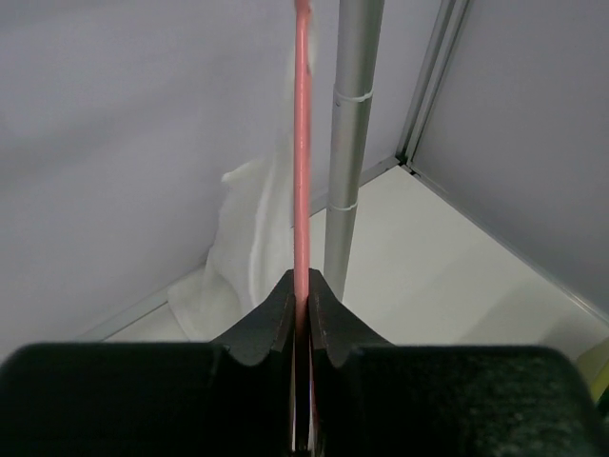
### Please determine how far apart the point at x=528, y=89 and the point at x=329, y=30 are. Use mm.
288 millimetres.

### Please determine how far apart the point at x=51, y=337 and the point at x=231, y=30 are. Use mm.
405 millimetres.

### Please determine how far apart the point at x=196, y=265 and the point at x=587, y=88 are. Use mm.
553 millimetres.

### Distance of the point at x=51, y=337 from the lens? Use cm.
44.4 centimetres.

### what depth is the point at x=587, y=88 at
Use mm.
446 millimetres.

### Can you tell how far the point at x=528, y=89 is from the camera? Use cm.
49.9 centimetres.

